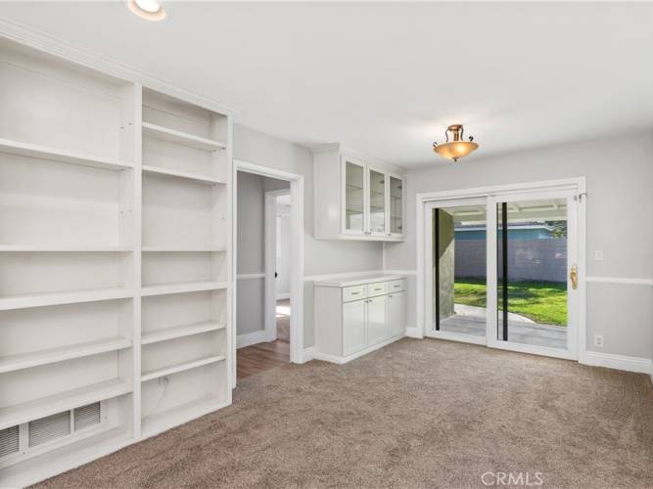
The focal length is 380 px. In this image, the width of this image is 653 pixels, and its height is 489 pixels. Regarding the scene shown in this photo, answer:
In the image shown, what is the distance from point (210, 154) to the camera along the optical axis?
3.26m

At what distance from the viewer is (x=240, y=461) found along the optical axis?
2.29 metres

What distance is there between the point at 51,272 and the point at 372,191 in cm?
344

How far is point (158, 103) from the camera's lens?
9.71ft

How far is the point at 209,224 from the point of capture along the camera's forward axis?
128 inches

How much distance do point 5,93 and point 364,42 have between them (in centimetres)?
207

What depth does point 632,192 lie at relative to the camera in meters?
3.76

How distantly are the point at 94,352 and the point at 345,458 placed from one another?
1.66 meters

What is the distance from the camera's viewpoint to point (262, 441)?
2514mm

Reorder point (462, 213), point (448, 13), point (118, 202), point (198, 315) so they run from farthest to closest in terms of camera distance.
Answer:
point (462, 213), point (198, 315), point (118, 202), point (448, 13)

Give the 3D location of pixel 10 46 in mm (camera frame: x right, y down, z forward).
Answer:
(-1765, -1110, 2190)

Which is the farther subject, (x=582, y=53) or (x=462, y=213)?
(x=462, y=213)

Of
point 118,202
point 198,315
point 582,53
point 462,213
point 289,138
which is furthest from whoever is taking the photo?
point 462,213

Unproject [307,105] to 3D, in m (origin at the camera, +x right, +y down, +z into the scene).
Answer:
(-0.15, -1.16, 3.12)

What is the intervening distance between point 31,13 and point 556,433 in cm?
399

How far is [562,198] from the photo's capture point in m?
4.25

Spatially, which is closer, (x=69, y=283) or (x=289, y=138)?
(x=69, y=283)

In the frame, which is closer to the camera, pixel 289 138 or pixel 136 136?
pixel 136 136

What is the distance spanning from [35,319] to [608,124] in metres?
4.84

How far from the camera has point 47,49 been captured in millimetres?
2218

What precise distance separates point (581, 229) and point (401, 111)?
2526mm

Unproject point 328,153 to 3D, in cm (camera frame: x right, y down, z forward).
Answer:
(3, -106, 434)

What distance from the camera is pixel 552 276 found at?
14.2ft
